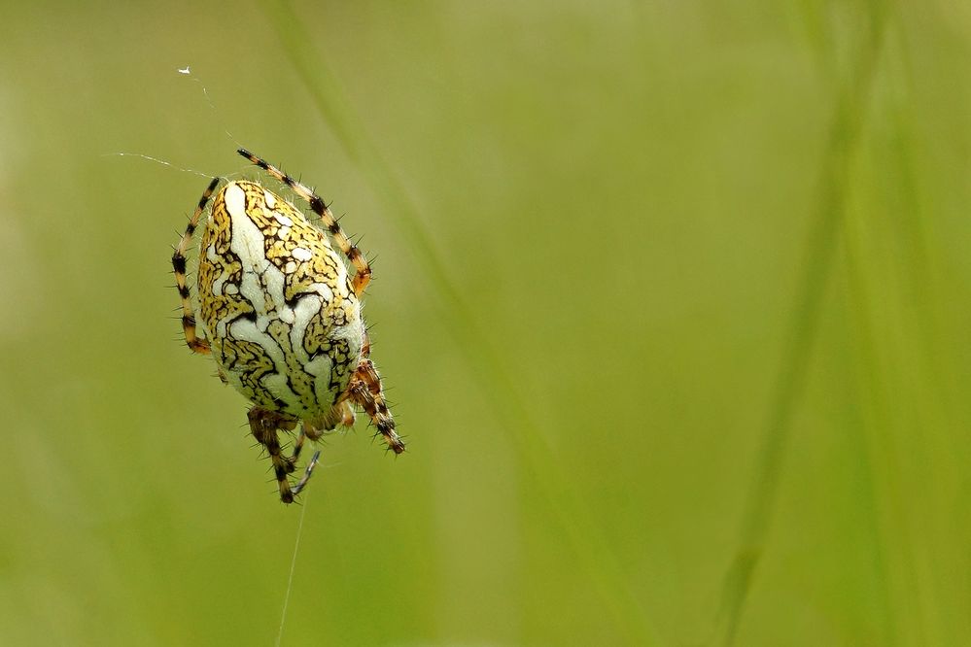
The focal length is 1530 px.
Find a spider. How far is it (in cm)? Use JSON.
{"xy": [283, 318], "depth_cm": 8.2}
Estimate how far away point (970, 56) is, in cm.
8.8
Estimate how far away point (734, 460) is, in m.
0.109
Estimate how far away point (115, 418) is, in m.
0.104
